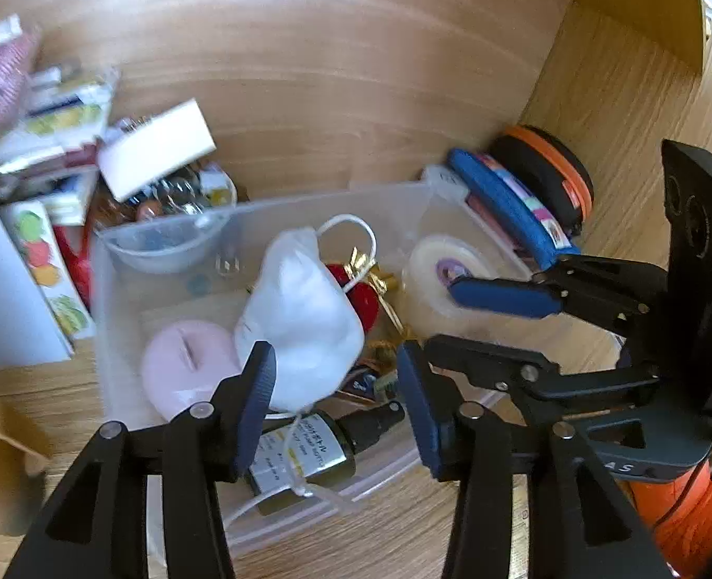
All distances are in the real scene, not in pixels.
Operator: Length of the straight line joining point 181,24 and point 412,46?
Robot: Roughly 20.9 centimeters
Operator: Depth of point 416,117 minus depth of point 371,288?
Robot: Roughly 10.3 centimeters
Operator: How far from point 416,117 is point 592,305?
Robot: Roughly 27.7 centimeters
Operator: How far away from the viewer does point 278,3 sit?
Robot: Roughly 16.1 centimeters
Operator: Roughly how far is point 321,243 from point 371,288 in the actual scene?
Robot: Roughly 4.8 centimeters
Operator: Do you think point 592,305 or point 321,243 is closer to the camera?
Robot: Point 592,305
Operator: Work out how far point 412,46 is from the camera's viewpoint.
Robot: Roughly 24.1 centimeters
Operator: Would you say point 181,24 sits under 8.2 centimeters away from the camera? Yes or no?
Robot: No
